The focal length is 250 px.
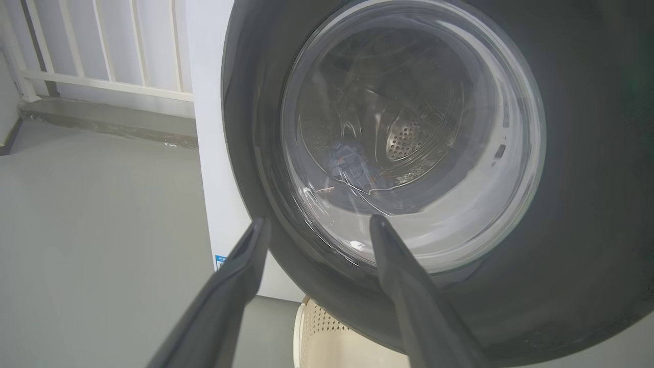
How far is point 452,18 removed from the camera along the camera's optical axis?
0.289m

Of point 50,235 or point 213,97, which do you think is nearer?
point 213,97

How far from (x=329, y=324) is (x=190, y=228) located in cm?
48.0

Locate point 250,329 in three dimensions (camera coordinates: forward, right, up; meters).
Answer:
(0.516, -0.161, -0.317)

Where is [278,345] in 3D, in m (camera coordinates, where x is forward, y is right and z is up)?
(0.498, -0.097, -0.339)

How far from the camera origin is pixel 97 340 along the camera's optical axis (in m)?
0.445

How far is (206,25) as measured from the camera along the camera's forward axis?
0.323m

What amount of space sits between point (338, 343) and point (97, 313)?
501mm

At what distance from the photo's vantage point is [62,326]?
0.450 meters

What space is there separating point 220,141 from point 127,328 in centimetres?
43.1

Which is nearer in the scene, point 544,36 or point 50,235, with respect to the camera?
point 544,36

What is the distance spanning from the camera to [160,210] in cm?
76.9

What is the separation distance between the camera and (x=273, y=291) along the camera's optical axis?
1.805 ft

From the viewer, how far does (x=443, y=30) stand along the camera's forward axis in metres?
0.301

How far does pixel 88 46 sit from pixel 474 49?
1402mm

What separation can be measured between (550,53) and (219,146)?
450 millimetres

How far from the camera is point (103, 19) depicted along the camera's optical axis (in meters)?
0.916

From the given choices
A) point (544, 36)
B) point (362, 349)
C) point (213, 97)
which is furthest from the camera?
point (362, 349)

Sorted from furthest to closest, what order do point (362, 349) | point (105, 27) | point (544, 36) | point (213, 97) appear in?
point (105, 27) → point (362, 349) → point (213, 97) → point (544, 36)

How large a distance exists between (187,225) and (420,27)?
29.57 inches

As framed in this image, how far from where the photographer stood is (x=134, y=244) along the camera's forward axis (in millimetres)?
649

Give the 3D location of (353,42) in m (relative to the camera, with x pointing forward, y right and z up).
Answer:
(0.328, 0.035, 0.178)

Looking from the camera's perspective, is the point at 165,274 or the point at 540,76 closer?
the point at 540,76
